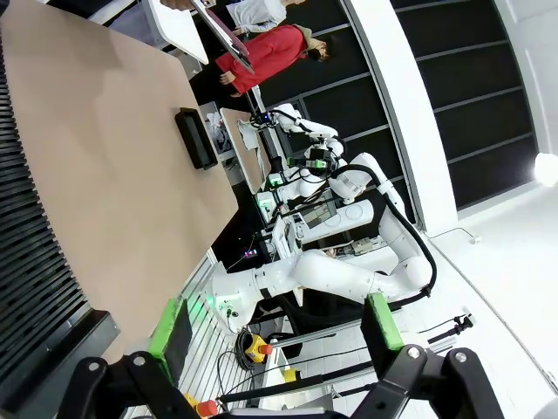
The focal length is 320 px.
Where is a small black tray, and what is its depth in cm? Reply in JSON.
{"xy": [188, 121], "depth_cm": 88.3}
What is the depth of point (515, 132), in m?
4.250
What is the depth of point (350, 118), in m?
4.573
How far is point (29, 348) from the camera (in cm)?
20.7
